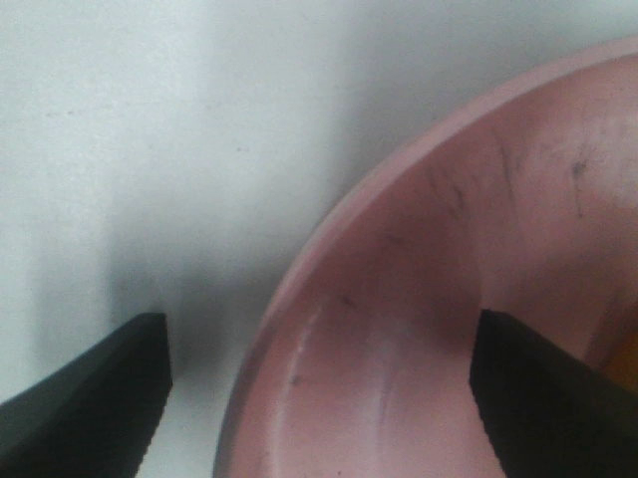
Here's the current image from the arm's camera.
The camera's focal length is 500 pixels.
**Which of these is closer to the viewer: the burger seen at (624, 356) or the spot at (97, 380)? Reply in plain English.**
Should be the spot at (97, 380).

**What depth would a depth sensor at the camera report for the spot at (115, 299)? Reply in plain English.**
It's roughly 11.5 cm from the lens.

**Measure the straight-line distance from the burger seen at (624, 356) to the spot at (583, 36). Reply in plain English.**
About 8.0 cm.

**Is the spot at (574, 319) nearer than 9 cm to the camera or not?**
no

